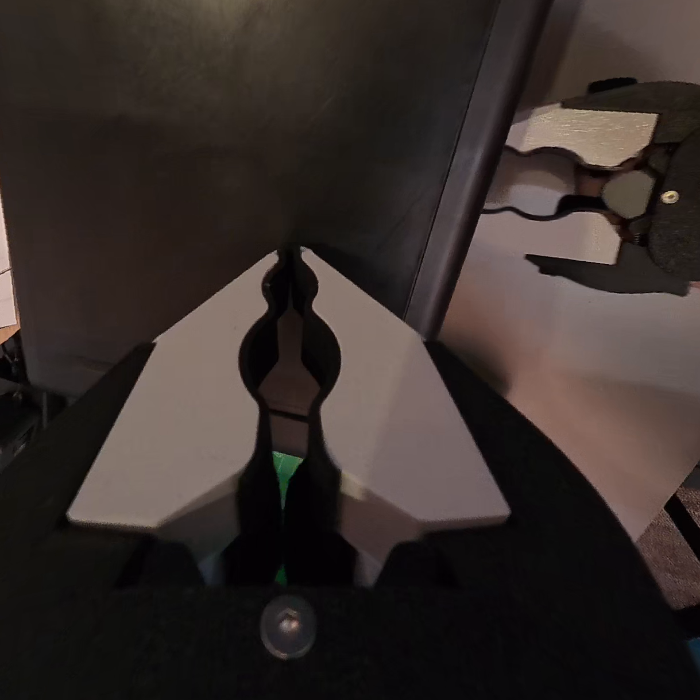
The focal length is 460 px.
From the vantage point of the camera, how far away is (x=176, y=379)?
8.5 centimetres

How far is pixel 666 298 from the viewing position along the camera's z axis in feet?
1.249

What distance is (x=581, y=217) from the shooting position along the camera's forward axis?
243mm

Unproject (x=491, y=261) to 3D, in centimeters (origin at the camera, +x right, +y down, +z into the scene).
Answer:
(10.6, -7.4, 37.1)

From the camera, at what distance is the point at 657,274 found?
0.790 ft

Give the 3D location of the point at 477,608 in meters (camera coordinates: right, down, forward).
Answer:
(0.013, 0.028, 0.056)

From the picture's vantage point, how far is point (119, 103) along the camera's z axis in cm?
12.5

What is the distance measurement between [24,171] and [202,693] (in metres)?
0.162

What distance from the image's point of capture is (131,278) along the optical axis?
157mm

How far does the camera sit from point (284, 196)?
0.138 meters

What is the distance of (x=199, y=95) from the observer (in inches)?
4.85

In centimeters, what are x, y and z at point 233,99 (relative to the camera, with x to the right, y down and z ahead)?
(-3.5, -7.4, 12.4)

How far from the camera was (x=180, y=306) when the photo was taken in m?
0.161
